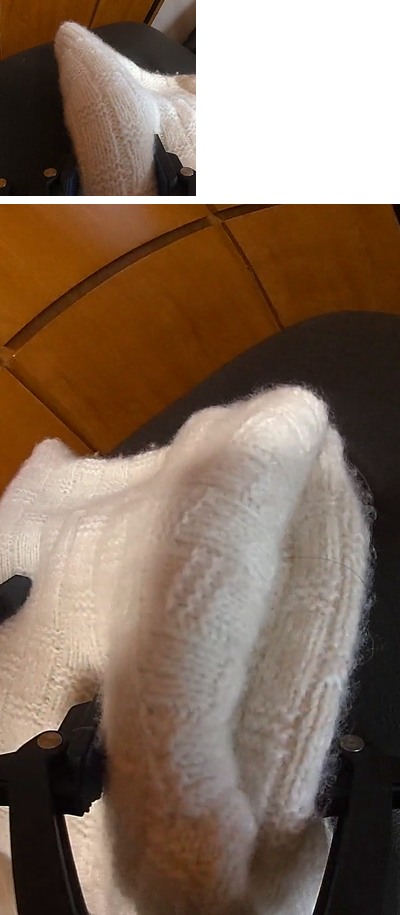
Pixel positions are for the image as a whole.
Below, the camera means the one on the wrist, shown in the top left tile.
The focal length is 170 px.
Q: I want to know how far the dark round table at x=3, y=116 is from the camera. Use cm. Just the number.
A: 16
Q: Tell me the distance from the camera to the cream knitted sweater at x=121, y=116. Use cm. Just the number.
A: 9
Q: What's the depth of the point at x=103, y=168 in this frame, in cm? Just the number.
A: 8
Q: Compute the depth of the point at x=6, y=68 in camera coordinates. Use cm. Just the number.
A: 20
